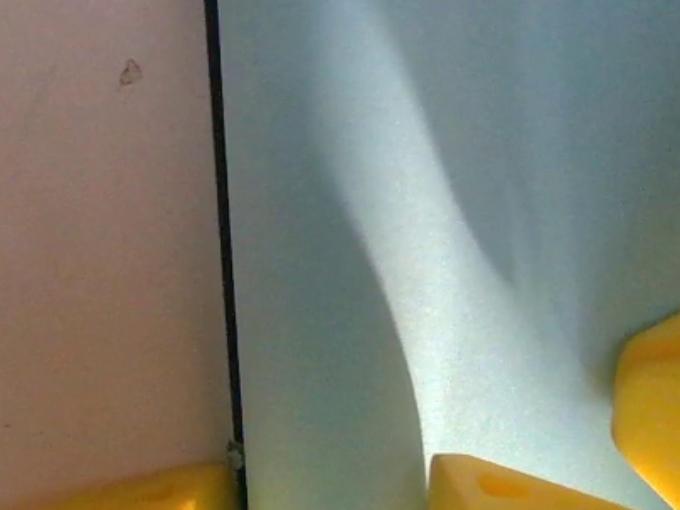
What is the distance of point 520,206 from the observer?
0.107m

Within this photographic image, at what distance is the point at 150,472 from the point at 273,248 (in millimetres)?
33

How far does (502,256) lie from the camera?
4.17 inches

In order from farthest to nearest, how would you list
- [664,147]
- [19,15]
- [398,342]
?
[664,147]
[398,342]
[19,15]

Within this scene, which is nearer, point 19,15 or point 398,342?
point 19,15

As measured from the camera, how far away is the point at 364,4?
0.297 feet

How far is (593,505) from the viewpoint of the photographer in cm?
7.6

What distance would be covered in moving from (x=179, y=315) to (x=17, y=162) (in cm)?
2.7

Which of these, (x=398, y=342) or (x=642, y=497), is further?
(x=642, y=497)

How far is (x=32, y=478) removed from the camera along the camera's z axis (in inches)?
3.15

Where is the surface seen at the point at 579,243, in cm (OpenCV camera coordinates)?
(4.0, -0.2, 11.3)

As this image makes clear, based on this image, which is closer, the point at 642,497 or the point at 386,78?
the point at 386,78

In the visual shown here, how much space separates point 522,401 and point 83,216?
0.246ft

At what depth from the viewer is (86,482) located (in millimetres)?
83

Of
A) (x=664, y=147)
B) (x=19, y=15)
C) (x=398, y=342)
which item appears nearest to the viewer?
(x=19, y=15)

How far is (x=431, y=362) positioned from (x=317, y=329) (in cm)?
2.0

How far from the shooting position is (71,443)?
82mm

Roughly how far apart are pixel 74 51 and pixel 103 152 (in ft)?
0.040

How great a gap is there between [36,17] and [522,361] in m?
0.087

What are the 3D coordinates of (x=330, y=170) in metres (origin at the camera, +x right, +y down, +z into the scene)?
(-0.001, -0.012, 0.091)

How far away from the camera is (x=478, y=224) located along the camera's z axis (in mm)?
103

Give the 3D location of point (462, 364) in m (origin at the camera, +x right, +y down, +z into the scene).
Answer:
(0.019, 0.017, 0.105)

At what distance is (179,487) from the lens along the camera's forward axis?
0.080 meters
